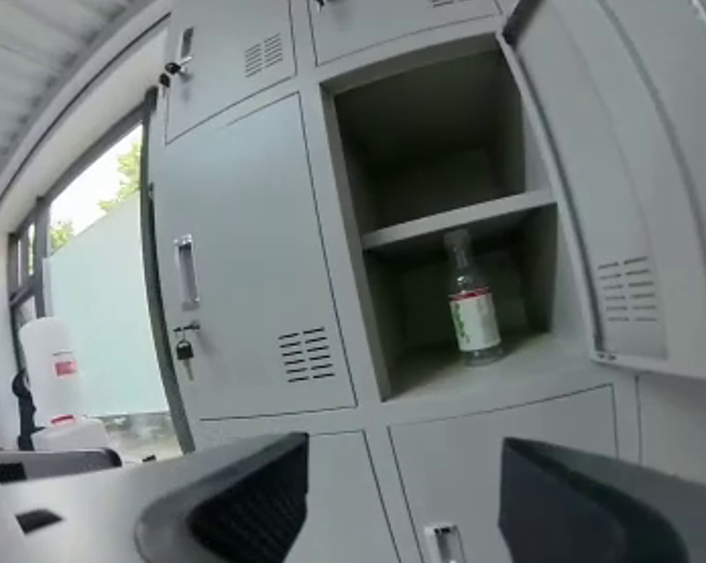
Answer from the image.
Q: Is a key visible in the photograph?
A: Yes, a key is visible.
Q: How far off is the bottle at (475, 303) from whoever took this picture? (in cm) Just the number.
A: 40.0
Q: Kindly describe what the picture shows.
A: The picture shows a bank of grey lockers, one of which is open with a clear, labelled bottle standing in its lower compartment, while dark gripper jaws are visible at the bottom of the view.
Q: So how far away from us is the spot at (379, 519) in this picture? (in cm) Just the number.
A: 33.1
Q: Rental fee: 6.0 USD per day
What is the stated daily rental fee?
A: 6.0 USD per day
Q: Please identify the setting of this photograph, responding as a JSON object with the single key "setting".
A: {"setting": "indoors, in front of a bank of grey lockers beside a window"}
